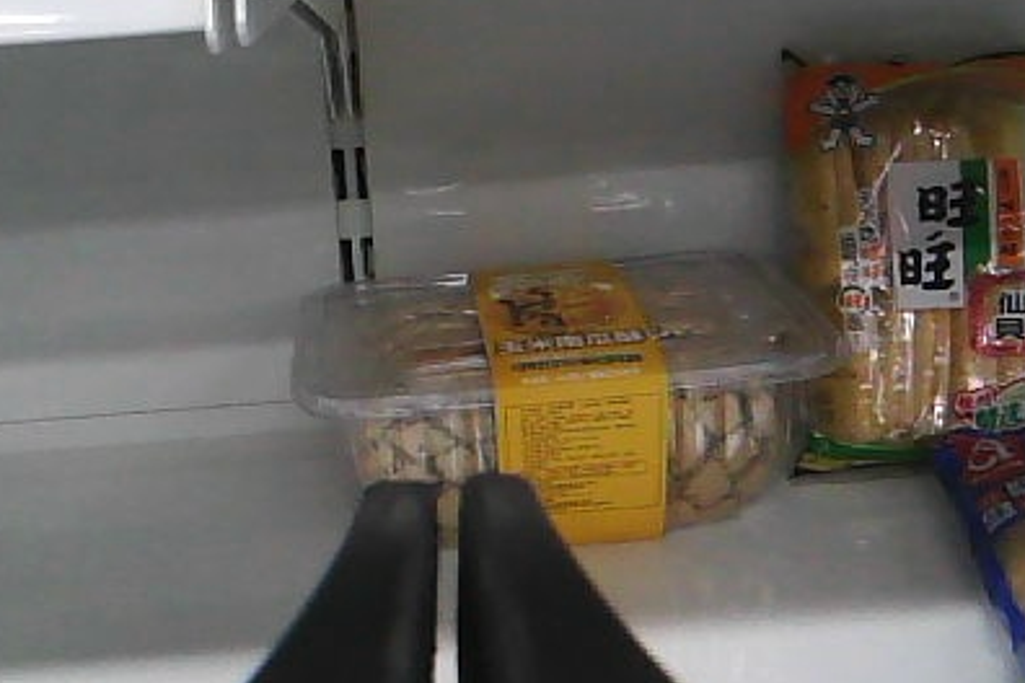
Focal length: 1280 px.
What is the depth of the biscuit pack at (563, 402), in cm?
56.5
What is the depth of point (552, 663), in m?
0.084
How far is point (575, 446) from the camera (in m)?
0.549
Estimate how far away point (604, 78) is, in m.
0.667
